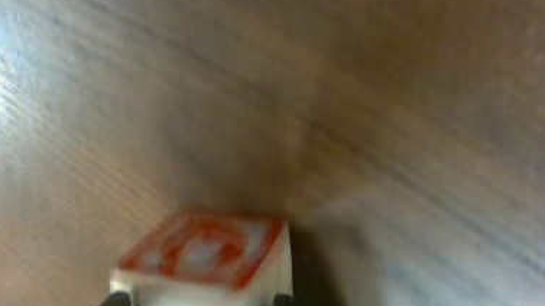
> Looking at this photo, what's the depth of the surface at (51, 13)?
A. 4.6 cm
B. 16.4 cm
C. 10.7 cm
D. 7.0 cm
C. 10.7 cm
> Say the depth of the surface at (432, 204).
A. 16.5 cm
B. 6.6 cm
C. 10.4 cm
C. 10.4 cm
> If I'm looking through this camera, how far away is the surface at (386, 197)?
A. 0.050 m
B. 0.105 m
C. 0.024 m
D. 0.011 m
B. 0.105 m
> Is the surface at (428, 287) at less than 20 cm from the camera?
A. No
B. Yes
B. Yes
